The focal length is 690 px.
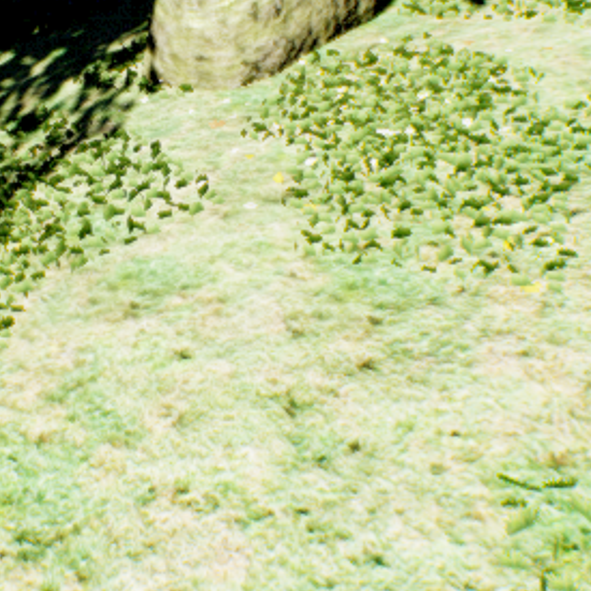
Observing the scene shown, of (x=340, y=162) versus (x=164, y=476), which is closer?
(x=164, y=476)

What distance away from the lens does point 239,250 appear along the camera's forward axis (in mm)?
4176

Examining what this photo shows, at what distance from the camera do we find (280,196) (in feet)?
14.9

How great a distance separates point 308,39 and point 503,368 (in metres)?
3.87

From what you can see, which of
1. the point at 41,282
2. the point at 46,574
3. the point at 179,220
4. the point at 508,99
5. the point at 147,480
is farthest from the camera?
the point at 508,99

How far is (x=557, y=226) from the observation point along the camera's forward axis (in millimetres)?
3960

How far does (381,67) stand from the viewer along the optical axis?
571 cm

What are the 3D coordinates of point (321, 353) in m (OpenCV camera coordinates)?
(0.09, 0.25, 3.51)

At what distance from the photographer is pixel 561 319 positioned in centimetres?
352

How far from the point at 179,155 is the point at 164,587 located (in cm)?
324

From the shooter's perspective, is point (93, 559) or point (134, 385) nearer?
point (93, 559)

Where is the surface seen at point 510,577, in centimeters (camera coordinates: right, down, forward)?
(66, 89, 270)

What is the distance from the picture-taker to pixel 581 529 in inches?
110

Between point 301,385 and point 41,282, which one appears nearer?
point 301,385

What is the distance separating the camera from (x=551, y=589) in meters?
2.66

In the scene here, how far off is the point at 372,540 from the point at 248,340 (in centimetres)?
114

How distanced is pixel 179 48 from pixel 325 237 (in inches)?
108

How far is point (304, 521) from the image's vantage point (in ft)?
9.48

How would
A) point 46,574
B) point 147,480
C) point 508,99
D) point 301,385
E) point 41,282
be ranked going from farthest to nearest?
point 508,99
point 41,282
point 301,385
point 147,480
point 46,574

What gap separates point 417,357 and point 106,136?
11.1 ft

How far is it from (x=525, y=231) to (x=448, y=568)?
190 cm

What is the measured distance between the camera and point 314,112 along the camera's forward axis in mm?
5212

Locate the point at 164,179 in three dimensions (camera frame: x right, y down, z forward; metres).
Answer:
(-0.97, -0.86, 4.91)
